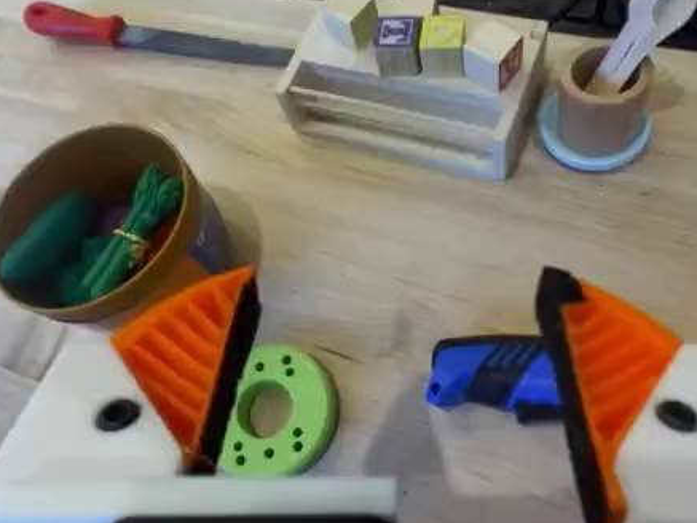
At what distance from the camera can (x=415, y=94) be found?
43.6 centimetres

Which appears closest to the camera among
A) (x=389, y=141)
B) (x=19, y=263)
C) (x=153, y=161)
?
(x=19, y=263)

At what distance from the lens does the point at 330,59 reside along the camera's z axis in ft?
1.49

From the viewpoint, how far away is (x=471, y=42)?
1.298ft

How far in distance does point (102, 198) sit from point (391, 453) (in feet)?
0.93

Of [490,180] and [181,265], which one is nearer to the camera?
[181,265]

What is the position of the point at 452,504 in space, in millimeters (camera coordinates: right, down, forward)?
(64, 149, 354)

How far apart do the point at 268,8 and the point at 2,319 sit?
366mm

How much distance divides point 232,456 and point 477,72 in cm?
30.7

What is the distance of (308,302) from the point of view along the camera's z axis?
0.43m

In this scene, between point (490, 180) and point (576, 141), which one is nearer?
point (576, 141)

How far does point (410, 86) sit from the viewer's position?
43.2 cm

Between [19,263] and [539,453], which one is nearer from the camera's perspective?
[539,453]

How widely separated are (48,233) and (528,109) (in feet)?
1.16

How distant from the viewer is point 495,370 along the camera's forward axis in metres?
0.34

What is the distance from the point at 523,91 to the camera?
0.41 metres

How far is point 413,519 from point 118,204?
31.0 cm

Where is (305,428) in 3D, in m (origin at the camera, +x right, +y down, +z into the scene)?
(-0.027, 0.106, 0.375)

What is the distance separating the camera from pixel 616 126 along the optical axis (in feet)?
1.26

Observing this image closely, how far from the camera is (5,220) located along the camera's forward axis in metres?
0.41

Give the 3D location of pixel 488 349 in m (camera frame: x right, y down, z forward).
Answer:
(0.086, 0.054, 0.351)

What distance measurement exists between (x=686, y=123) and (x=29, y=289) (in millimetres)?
476

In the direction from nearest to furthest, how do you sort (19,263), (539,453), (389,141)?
1. (539,453)
2. (19,263)
3. (389,141)
